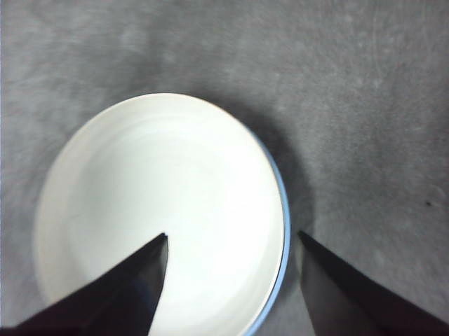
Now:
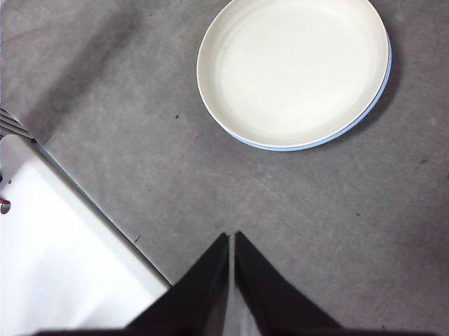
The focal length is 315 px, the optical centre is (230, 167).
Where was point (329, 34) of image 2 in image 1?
[203, 158]
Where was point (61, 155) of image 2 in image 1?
out of view
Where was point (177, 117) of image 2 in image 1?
hidden
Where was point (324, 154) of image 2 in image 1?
out of view
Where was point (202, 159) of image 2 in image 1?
out of view
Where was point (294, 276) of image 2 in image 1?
out of view
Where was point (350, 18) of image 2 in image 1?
[218, 134]
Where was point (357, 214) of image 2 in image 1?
out of view
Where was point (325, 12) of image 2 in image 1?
[189, 130]
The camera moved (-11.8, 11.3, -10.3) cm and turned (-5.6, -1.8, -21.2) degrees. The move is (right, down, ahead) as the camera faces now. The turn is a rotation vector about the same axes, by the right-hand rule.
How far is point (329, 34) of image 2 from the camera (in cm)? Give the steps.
In image 1: (203, 158)
Lens distortion: small
Without the rotation = (203, 158) rotated by (5.6, 1.8, 21.2) degrees = (223, 120)
Shift in x = 223 - 329 = -106 px
Pixels from centre = 223 - 230 = -7 px
Depth = (focal length * move right - pixels from centre * move ahead) / shift = (315 * (-11.8) - (-7) * (-10.3)) / (-106) = (-3717 - 72.1) / (-106) = -3789.1 / (-106) = 35.7 cm
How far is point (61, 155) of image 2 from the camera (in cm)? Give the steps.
In image 1: out of view, so can't triangulate
Depth by eye ~ 44.6 cm
